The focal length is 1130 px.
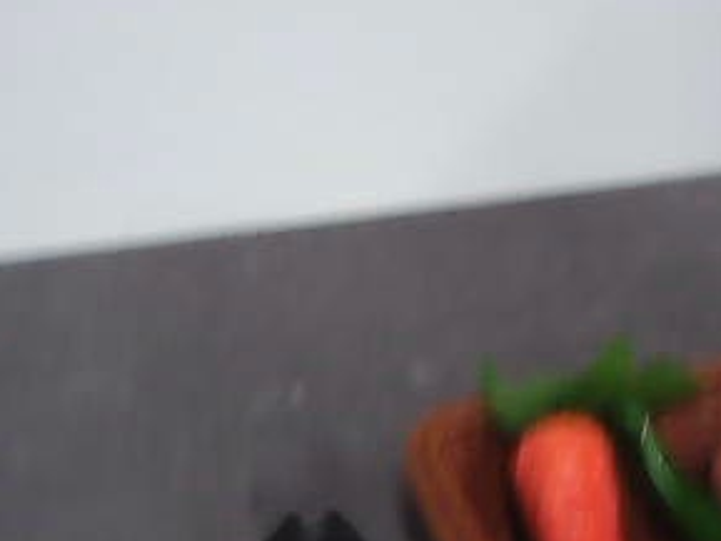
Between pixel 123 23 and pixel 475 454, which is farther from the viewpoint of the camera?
pixel 123 23

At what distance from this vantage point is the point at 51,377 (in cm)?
62.5

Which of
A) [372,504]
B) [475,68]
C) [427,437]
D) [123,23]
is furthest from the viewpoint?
[475,68]

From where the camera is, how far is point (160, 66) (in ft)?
2.35

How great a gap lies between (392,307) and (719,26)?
30.4cm

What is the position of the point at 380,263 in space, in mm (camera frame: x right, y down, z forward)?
(13, -5, 726)

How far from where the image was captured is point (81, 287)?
71.8cm

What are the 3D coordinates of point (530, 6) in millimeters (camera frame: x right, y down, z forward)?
(110, -172, 740)

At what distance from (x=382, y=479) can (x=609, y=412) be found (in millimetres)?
124

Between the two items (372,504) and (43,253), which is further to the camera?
(43,253)

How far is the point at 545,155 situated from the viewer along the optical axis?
793 mm

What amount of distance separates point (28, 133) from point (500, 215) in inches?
12.49

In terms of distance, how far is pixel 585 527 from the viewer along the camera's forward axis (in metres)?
0.41

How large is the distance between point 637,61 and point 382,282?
0.781ft

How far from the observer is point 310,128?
75.2 cm

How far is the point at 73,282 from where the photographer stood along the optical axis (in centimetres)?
72.6

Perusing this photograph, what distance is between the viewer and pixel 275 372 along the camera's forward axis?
61.7 cm

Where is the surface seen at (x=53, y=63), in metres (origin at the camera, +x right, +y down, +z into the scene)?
(-0.192, -0.129, 0.701)

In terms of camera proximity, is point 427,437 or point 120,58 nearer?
point 427,437

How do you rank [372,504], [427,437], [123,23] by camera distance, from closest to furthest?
[427,437]
[372,504]
[123,23]

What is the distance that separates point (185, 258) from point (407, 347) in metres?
0.19

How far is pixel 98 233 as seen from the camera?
76.0 centimetres

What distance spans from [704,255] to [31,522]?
431mm
